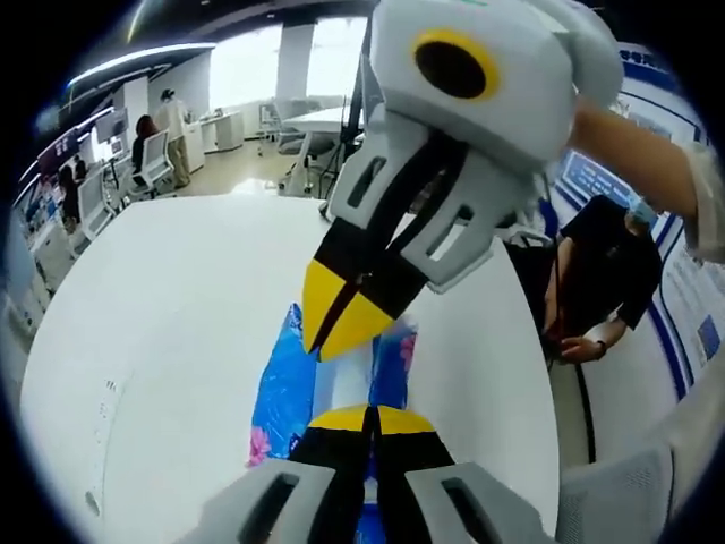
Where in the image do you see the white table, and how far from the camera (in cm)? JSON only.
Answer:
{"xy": [170, 340], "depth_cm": 22.1}

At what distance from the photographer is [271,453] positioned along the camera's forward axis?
97 millimetres

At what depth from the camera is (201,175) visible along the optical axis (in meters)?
2.28

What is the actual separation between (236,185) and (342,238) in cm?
269.8

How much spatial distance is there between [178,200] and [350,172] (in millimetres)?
680

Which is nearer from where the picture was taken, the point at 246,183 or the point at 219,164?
the point at 246,183

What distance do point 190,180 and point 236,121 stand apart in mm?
1420

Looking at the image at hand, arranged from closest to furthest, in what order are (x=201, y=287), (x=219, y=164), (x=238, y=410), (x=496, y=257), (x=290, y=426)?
(x=290, y=426)
(x=238, y=410)
(x=201, y=287)
(x=496, y=257)
(x=219, y=164)

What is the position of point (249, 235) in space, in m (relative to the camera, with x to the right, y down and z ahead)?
(-0.220, -0.106, 0.374)

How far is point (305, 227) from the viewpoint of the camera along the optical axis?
405 millimetres

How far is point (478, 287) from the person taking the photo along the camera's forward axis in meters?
0.36

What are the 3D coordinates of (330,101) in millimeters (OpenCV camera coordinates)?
(-676, -2995, 2752)

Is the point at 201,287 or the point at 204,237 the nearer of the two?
the point at 201,287

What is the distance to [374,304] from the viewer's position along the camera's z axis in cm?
9.9

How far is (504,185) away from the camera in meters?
0.08

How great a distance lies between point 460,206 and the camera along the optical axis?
86 millimetres

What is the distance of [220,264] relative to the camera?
1.049ft

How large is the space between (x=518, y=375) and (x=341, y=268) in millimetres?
282
